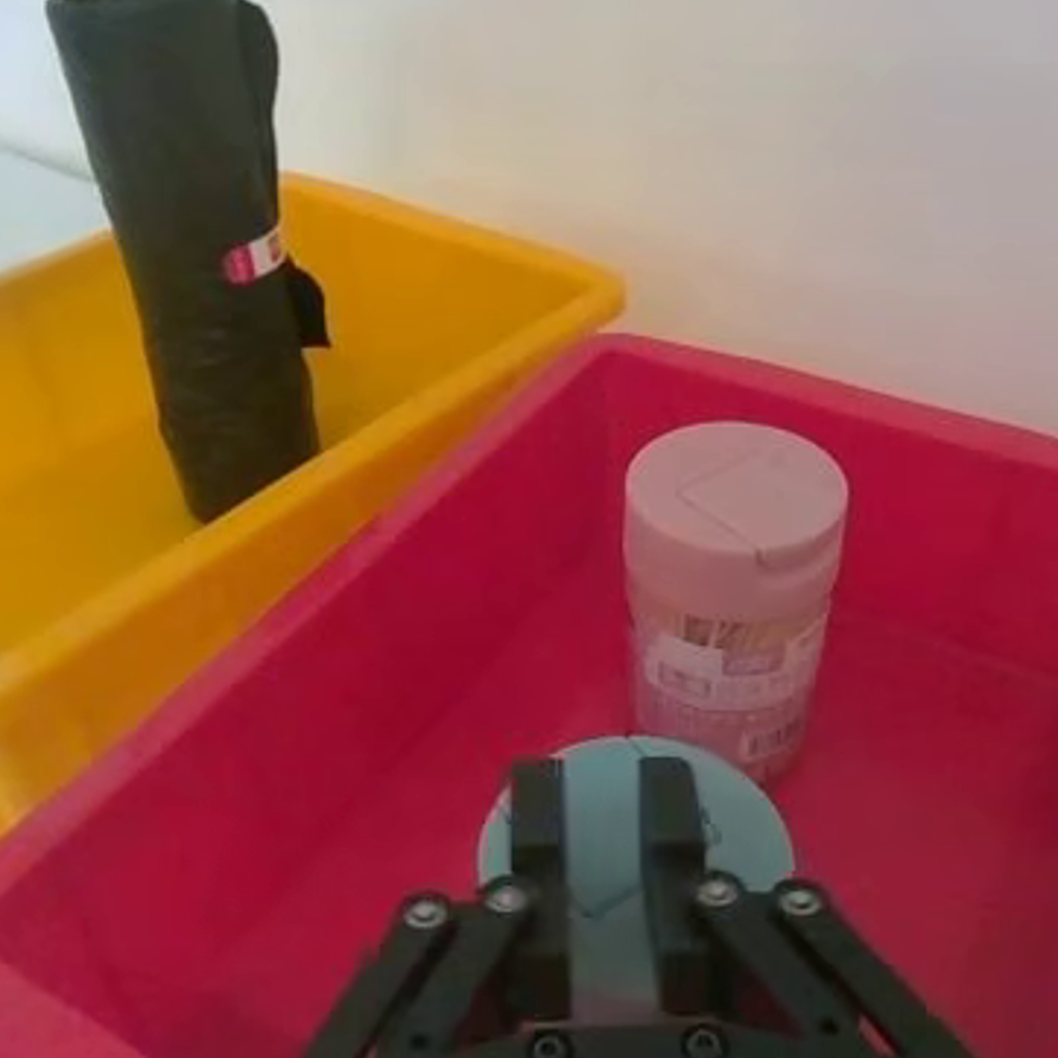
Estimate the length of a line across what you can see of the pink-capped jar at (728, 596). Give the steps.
Real size ≈ 4.6 cm
Opposite edges: (626, 576), (826, 616)
Size in pixels = √((826 - 626)² + (616 - 576)²) = 204 px
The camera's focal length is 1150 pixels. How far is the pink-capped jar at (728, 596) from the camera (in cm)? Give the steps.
Distance = focal length × real size / size in pixels = 1150 × 4.6 / 204 = 25.9 cm
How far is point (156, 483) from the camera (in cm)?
39.6
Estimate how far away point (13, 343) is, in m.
0.377
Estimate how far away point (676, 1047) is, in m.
0.113
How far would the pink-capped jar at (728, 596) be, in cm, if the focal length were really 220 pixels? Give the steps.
Distance = focal length × real size / size in pixels = 220 × 4.6 / 204 = 5.0 cm
